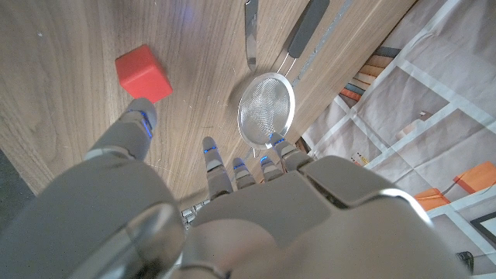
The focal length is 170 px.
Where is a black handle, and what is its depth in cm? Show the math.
Pixel: (312, 15)
Endpoints: (298, 21), (314, 30)
Span in the image = sqrt((314 - 298)^2 + (30 - 21)^2) = 18 px
True span: about 3.1 cm
Distance = focal length * true span / span in the image = 170 * 3.1 / 18 = 29.3 cm
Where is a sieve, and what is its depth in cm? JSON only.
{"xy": [266, 108], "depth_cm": 36.3}
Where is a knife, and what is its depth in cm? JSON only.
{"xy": [252, 53], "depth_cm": 28.5}
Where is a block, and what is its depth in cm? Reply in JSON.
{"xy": [143, 80], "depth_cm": 18.9}
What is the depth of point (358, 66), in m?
0.500
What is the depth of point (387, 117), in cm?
47.5
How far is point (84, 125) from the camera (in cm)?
23.8
